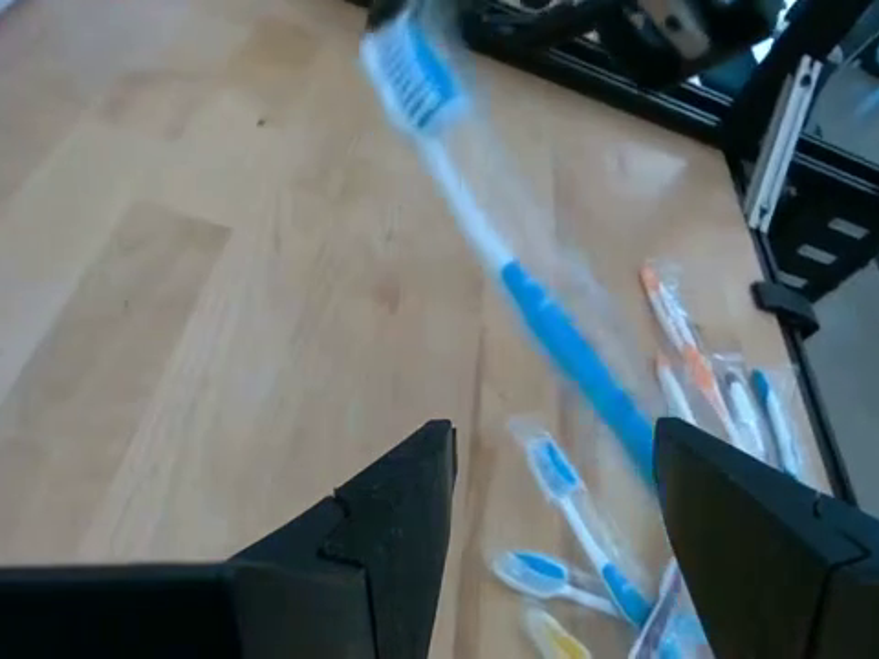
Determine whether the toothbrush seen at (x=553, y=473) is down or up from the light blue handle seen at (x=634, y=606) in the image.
up
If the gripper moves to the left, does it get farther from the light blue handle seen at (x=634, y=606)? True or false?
true
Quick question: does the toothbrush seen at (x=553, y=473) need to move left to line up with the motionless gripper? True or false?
true
